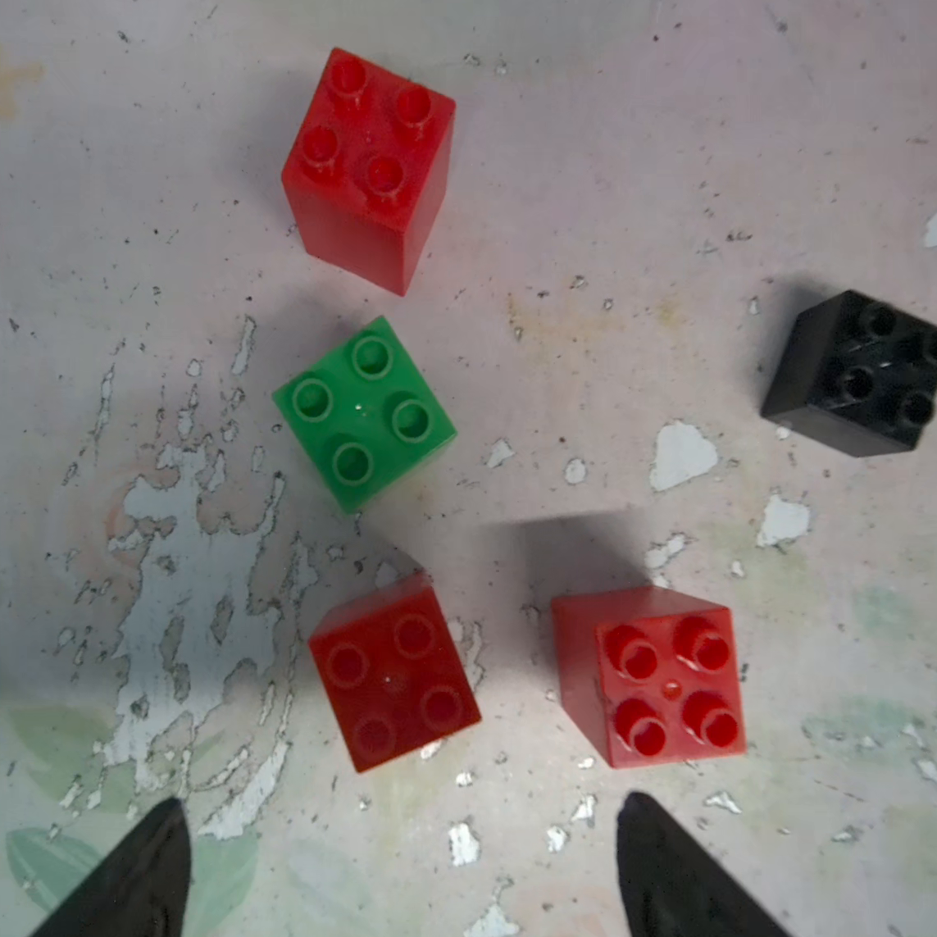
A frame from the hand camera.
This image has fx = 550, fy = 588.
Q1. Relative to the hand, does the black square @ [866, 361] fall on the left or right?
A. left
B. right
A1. B

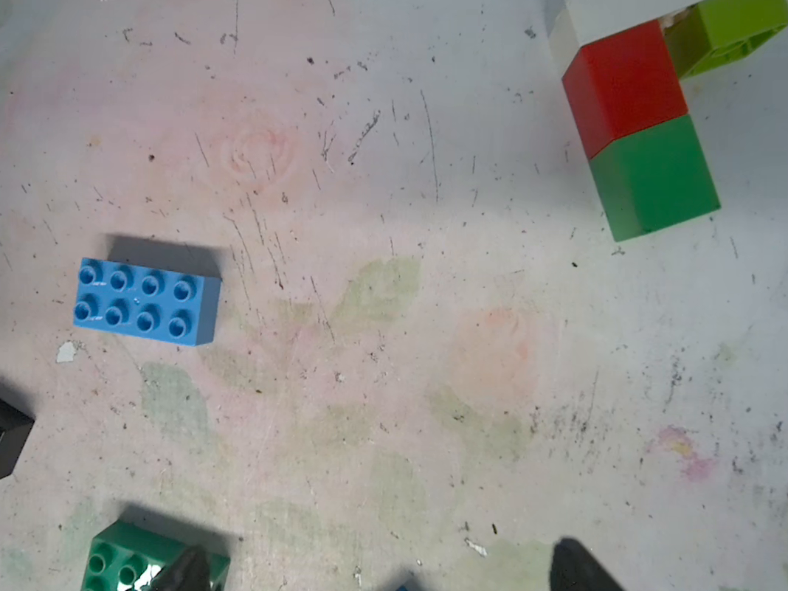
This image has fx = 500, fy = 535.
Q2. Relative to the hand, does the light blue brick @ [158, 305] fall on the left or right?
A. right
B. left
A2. B

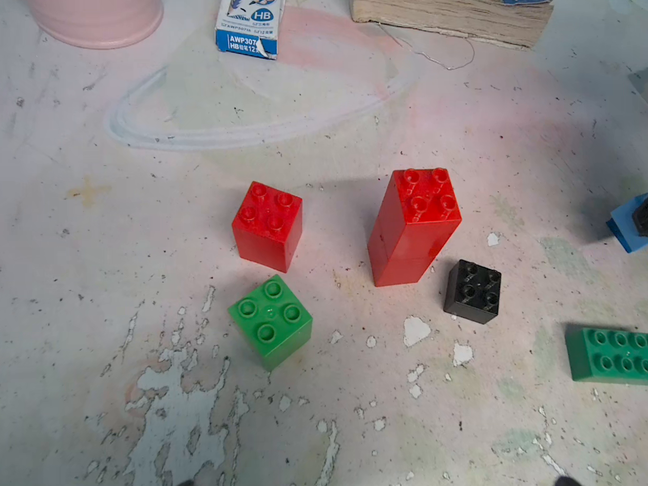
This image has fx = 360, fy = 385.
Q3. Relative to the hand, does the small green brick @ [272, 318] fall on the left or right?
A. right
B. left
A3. B

